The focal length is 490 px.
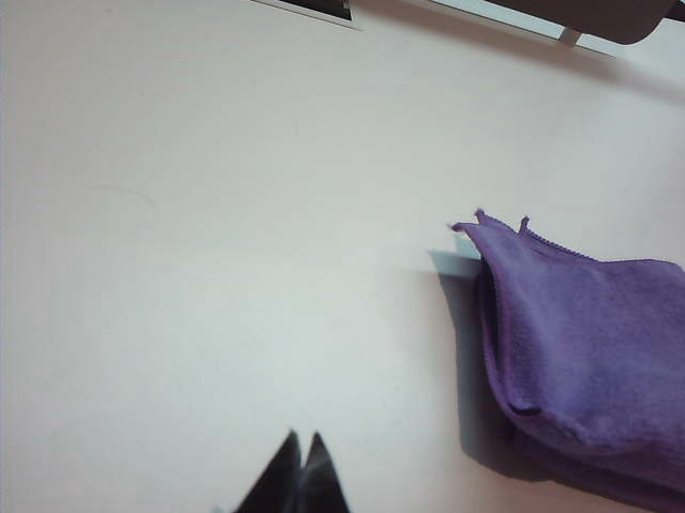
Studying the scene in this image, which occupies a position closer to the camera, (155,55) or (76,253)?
(76,253)

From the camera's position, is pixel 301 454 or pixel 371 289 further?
pixel 371 289

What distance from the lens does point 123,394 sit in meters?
0.18

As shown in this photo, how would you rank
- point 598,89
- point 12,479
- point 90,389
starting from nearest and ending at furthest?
point 12,479, point 90,389, point 598,89

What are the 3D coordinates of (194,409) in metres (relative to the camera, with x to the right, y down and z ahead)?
(-0.056, 0.058, 0.185)

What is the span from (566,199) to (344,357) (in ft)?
0.80

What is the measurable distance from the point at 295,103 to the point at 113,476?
27.0cm

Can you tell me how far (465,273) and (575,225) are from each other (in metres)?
0.12

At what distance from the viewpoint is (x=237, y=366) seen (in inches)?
7.94

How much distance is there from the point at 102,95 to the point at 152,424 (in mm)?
214

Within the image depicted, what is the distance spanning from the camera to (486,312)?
230 mm

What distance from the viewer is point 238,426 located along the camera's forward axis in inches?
7.29

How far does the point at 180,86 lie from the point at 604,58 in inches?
23.21

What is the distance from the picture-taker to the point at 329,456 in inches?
7.34

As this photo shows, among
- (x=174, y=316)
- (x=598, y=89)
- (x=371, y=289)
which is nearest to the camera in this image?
(x=174, y=316)

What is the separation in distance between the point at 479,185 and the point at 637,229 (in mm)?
130

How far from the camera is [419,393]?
21.7 centimetres

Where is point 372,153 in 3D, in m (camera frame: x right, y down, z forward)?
(0.021, -0.072, 0.339)

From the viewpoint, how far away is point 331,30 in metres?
0.47

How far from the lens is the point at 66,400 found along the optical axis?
175mm

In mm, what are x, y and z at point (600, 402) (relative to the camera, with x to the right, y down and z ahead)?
(104, 58, 194)

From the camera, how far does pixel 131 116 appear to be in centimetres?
29.4

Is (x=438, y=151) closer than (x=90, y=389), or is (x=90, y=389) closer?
(x=90, y=389)
